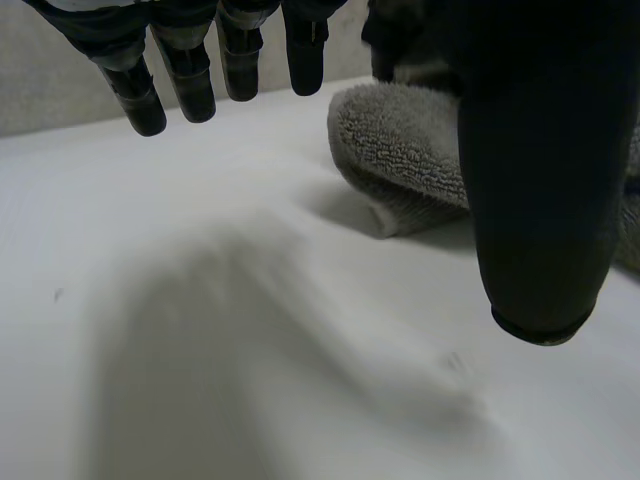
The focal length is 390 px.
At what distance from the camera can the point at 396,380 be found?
24.5 cm

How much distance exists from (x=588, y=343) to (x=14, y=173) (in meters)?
0.607

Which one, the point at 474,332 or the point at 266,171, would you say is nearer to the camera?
the point at 474,332

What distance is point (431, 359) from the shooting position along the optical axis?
258 mm

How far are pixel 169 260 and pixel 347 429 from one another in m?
0.205

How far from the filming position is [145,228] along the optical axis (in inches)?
14.57

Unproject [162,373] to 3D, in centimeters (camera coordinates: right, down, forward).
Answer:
(-10.0, 8.2, 24.7)

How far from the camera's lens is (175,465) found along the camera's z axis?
20.4cm

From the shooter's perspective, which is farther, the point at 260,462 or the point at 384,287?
the point at 384,287

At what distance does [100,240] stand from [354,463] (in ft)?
0.949

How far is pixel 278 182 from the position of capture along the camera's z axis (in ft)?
1.456

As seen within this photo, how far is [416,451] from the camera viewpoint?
8.32 inches

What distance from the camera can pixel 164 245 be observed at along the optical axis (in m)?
0.351

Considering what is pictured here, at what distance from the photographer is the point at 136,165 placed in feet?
1.576

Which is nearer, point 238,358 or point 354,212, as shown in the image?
point 238,358

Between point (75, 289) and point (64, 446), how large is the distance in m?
0.131

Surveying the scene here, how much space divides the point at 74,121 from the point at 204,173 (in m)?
0.296

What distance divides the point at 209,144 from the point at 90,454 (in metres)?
0.409

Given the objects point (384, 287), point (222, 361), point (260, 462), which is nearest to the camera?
point (260, 462)

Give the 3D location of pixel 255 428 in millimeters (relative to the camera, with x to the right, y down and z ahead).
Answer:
(-37, 104, 220)

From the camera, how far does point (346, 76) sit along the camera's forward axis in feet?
2.728

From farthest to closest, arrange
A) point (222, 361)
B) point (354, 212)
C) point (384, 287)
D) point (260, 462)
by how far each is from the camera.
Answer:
point (354, 212), point (384, 287), point (222, 361), point (260, 462)

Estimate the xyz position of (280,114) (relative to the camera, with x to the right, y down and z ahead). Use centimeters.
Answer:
(-6.5, -20.8, 63.1)
